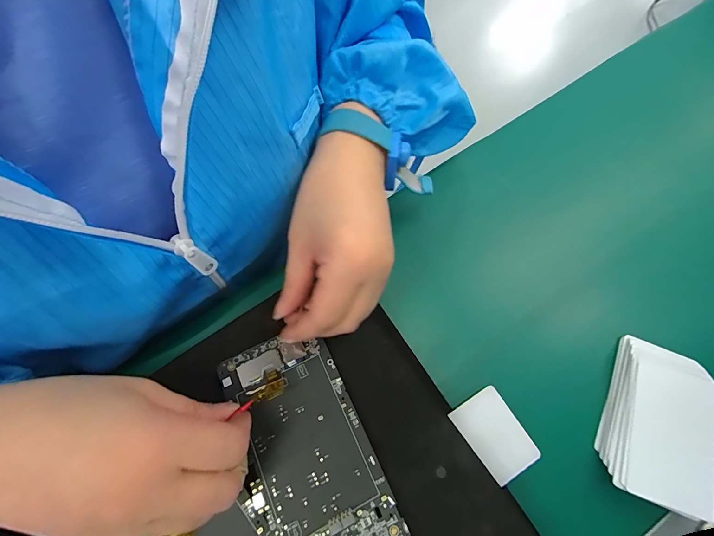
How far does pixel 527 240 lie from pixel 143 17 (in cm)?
85.8

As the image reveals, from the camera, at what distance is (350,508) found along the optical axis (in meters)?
0.207

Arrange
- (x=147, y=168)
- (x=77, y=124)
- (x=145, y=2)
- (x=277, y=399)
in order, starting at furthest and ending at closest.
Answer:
(x=277, y=399)
(x=147, y=168)
(x=77, y=124)
(x=145, y=2)

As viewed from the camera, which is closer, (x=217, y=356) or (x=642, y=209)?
(x=217, y=356)

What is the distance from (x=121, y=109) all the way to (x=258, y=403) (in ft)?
0.586

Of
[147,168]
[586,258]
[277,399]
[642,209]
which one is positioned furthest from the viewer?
[586,258]

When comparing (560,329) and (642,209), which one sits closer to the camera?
(642,209)

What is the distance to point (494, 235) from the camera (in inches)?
35.04

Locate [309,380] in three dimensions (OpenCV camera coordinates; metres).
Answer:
(-0.031, 0.075, 0.235)

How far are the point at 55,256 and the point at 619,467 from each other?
0.346 meters

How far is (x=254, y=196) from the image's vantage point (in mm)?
214

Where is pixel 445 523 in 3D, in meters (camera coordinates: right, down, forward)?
(0.052, 0.150, 0.205)

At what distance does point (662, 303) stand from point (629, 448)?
0.514m

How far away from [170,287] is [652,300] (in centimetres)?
75.4

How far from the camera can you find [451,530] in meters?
0.204

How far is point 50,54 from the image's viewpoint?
5.25 inches

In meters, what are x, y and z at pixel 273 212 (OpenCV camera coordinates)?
(-0.055, -0.036, 0.233)

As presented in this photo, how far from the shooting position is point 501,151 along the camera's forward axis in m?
0.864

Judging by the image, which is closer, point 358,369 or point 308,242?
point 308,242

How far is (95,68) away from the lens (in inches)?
5.74

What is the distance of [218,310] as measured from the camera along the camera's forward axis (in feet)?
0.903

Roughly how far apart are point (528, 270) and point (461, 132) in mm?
661

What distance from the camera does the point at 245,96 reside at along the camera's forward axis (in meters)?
0.184
